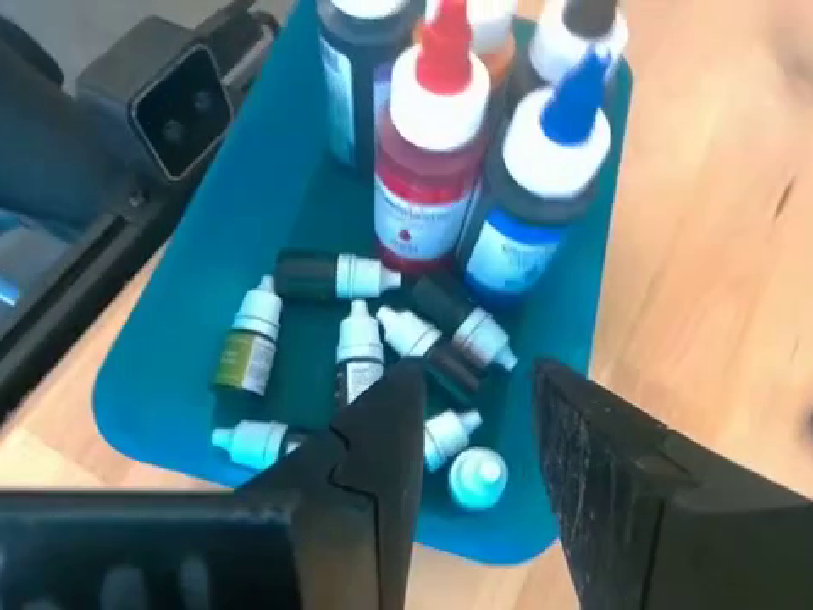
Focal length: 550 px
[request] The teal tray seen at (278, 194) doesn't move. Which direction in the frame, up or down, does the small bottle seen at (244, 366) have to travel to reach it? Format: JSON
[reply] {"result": "up"}
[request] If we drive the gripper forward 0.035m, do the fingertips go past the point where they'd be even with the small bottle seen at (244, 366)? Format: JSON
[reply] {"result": false}
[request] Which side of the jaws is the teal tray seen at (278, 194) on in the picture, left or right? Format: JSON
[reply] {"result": "left"}
